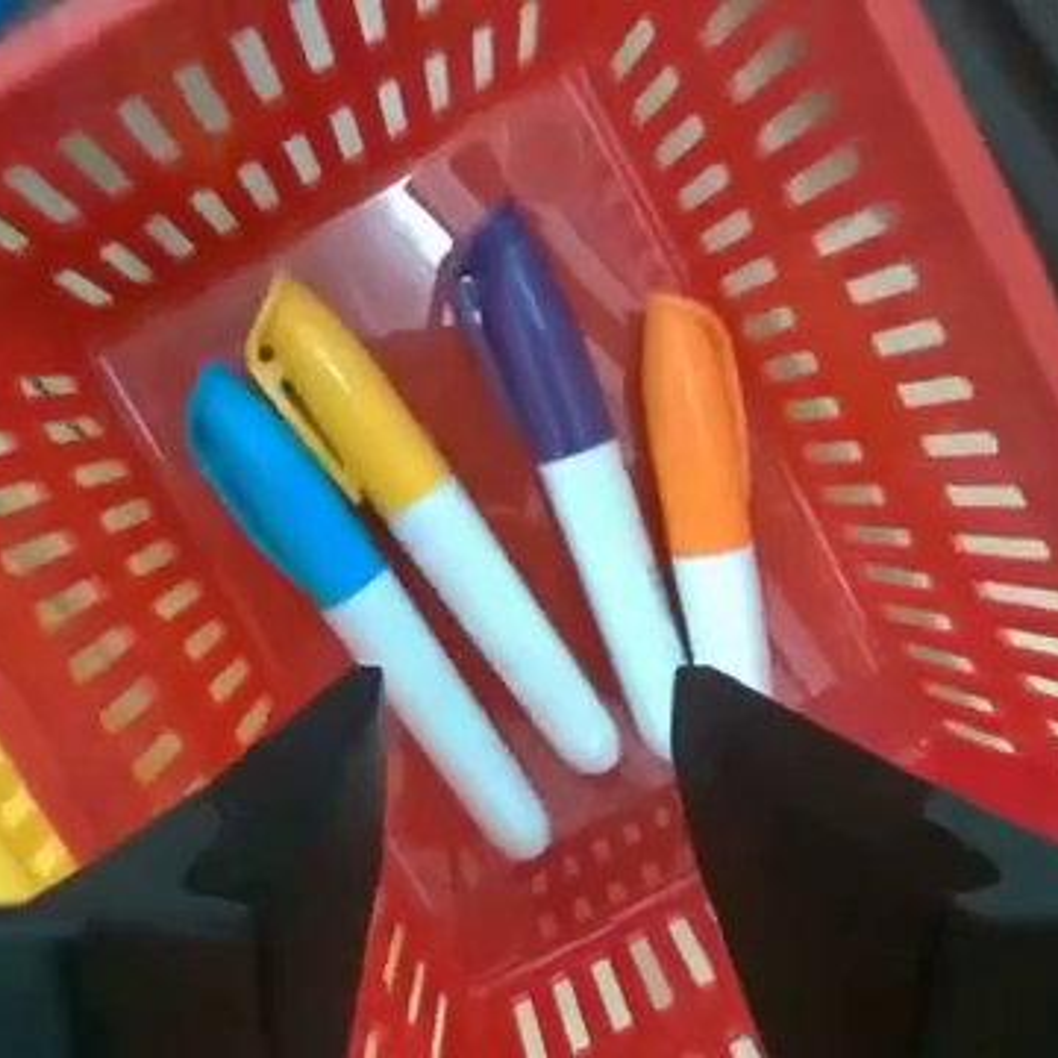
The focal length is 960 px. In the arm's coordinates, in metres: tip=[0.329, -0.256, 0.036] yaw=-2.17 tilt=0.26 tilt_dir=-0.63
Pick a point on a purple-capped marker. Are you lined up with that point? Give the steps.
Purple-capped marker: pixel (556, 483)
Going straight down, the gripper lands at: (506, 635)
Error right in the image ≈ 0.006 m
Error up in the image ≈ 0.023 m
Image right, in the arm's axes = (cos(yaw), sin(yaw)) = (cos(-2.17), sin(-2.17)) = (-0.564, -0.826)
Image up, in the arm's axes = (-sin(yaw), cos(yaw)) = (0.826, -0.564)
Move = error right · image right + error up · image up = 0.006 · (-0.564, -0.826) + 0.023 · (0.826, -0.564) = (0.016, -0.018) m
New position = tip + move = (0.329, -0.256) + (0.016, -0.018) = (0.345, -0.274) m
Distance to move = √(0.016² + (-0.018)²) = 0.024 m
Lined up (within 0.02 m)? 0.024 ≥ 0.02, so no
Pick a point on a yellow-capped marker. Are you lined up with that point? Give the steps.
Yellow-capped marker: pixel (421, 515)
Going straight down, the gripper lands at: (506, 635)
Error right in the image ≈ -0.012 m
Error up in the image ≈ 0.018 m
Image right, in the arm's axes = (cos(yaw), sin(yaw)) = (cos(-2.17), sin(-2.17)) = (-0.564, -0.826)
Image up, in the arm's axes = (-sin(yaw), cos(yaw)) = (0.826, -0.564)
Move = error right · image right + error up · image up = -0.012 · (-0.564, -0.826) + 0.018 · (0.826, -0.564) = (0.022, 0.000) m
New position = tip + move = (0.329, -0.256) + (0.022, 0.000) = (0.351, -0.256) m
Distance to move = √(0.022² + 0.000²) = 0.022 m
Lined up (within 0.02 m)? 0.022 ≥ 0.02, so no
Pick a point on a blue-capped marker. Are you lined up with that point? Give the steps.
Blue-capped marker: pixel (348, 601)
Going straight down, the gripper lands at: (506, 635)
Error right in the image ≈ -0.023 m
Error up in the image ≈ 0.006 m
Image right, in the arm's axes = (cos(yaw), sin(yaw)) = (cos(-2.17), sin(-2.17)) = (-0.564, -0.826)
Image up, in the arm's axes = (-sin(yaw), cos(yaw)) = (0.826, -0.564)
Move = error right · image right + error up · image up = -0.023 · (-0.564, -0.826) + 0.006 · (0.826, -0.564) = (0.018, 0.016) m
New position = tip + move = (0.329, -0.256) + (0.018, 0.016) = (0.347, -0.240) m
Distance to move = √(0.018² + 0.016²) = 0.024 m
Lined up (within 0.02 m)? 0.024 ≥ 0.02, so no
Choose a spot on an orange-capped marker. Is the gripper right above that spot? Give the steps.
Orange-capped marker: pixel (697, 468)
Going straight down, the gripper lands at: (506, 635)
Error right in the image ≈ 0.027 m
Error up in the image ≈ 0.024 m
Image right, in the arm's axes = (cos(yaw), sin(yaw)) = (cos(-2.17), sin(-2.17)) = (-0.564, -0.826)
Image up, in the arm's axes = (-sin(yaw), cos(yaw)) = (0.826, -0.564)
Move = error right · image right + error up · image up = 0.027 · (-0.564, -0.826) + 0.024 · (0.826, -0.564) = (0.005, -0.036) m
New position = tip + move = (0.329, -0.256) + (0.005, -0.036) = (0.334, -0.292) m
Distance to move = √(0.005² + (-0.036)²) = 0.036 m
Lined up (within 0.02 m)? 0.036 ≥ 0.02, so no
